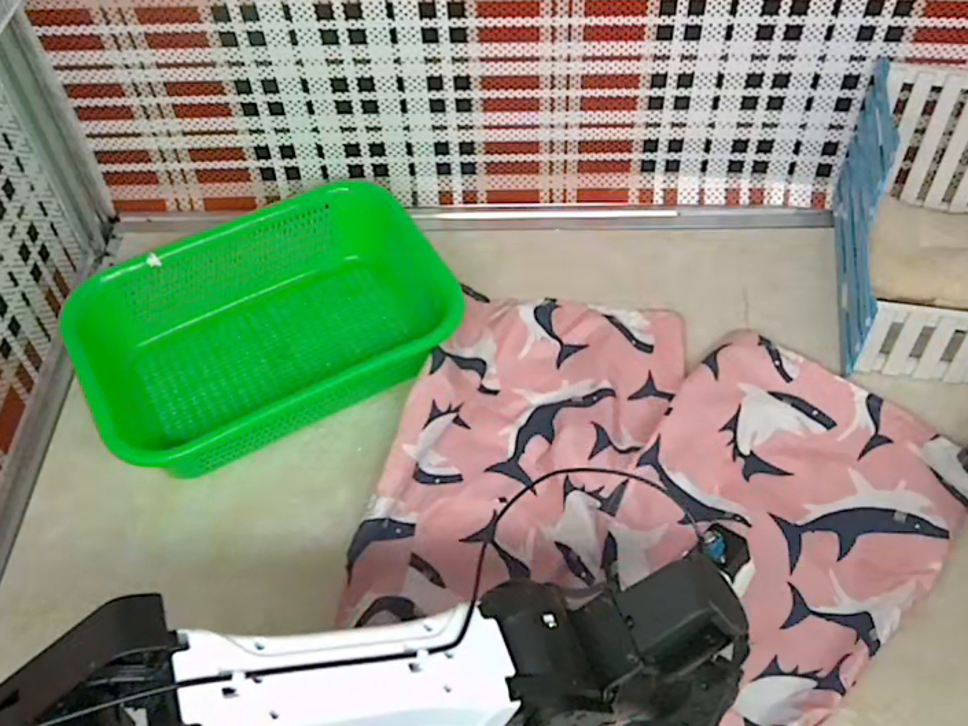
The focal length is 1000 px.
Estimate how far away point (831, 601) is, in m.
0.920
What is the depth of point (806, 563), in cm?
94.4
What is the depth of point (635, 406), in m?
1.064
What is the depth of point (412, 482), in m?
0.976
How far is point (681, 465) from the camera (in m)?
1.019
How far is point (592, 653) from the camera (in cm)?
60.4
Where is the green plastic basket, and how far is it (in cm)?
(219, 349), 111.0 cm
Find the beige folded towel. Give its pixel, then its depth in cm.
(954, 261), 110.0 cm
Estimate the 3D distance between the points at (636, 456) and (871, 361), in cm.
28.8
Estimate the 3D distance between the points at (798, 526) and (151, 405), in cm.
67.9
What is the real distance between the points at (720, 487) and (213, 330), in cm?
58.3
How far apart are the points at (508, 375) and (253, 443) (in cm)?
27.5
